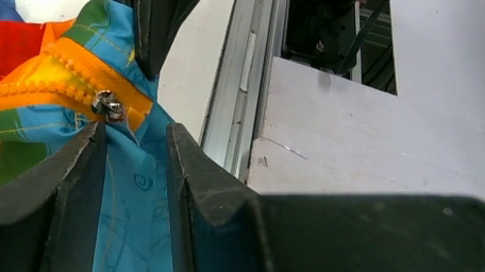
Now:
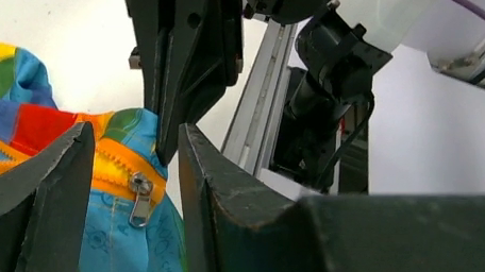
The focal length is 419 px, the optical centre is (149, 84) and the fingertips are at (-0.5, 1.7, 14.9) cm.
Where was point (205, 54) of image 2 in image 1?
out of view
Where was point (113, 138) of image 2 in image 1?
[74, 39]
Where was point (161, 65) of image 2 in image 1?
out of view
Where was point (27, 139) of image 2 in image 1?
out of view
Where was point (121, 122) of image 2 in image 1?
[87, 17]
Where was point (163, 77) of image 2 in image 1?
out of view
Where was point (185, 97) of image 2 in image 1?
out of view
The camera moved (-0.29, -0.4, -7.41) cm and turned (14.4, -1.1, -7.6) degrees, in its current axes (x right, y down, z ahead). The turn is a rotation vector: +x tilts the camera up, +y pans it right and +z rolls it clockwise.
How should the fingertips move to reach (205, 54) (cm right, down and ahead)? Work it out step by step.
Match in image 1: out of view, so can't triangulate
Estimated depth ≈ 25.6 cm
Right of the camera = (x − centre x) × depth / focal length = (205 − 149) × 25.6 / 419 = 3.4 cm
Down from the camera = (y − centre y) × depth / focal length = (54 − 84) × 25.6 / 419 = -1.8 cm
From the fingertips = (right, down, depth) − fingertips = (3.4, -1.8, 25.6) − (-0.5, 1.7, 14.9) = (3.9, -3.5, 10.7) cm
Between the fingers? no
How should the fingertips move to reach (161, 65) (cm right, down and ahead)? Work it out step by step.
Match in image 1: out of view, so can't triangulate
Estimated depth ≈ 23.4 cm
Right of the camera = (x − centre x) × depth / focal length = (161 − 149) × 23.4 / 419 = 0.7 cm
Down from the camera = (y − centre y) × depth / focal length = (65 − 84) × 23.4 / 419 = -1.1 cm
From the fingertips = (right, down, depth) − fingertips = (0.7, -1.1, 23.4) − (-0.5, 1.7, 14.9) = (1.2, -2.8, 8.5) cm
Between the fingers? no
